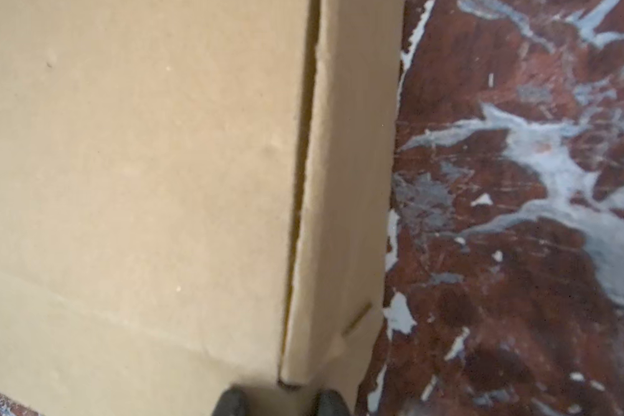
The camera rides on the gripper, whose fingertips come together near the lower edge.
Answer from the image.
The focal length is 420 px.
How far away is the cardboard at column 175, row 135 from the hand's fingertips? [meters] 0.063 m
